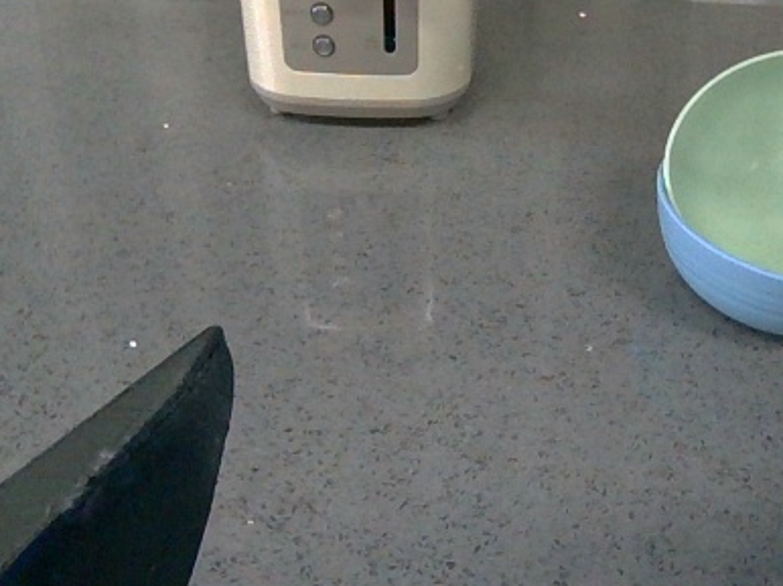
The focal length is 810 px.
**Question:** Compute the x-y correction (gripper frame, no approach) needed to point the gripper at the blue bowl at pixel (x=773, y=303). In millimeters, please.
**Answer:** 116 millimeters to the right / 148 millimeters down

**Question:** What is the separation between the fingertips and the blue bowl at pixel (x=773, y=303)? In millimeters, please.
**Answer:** approximately 274 millimeters

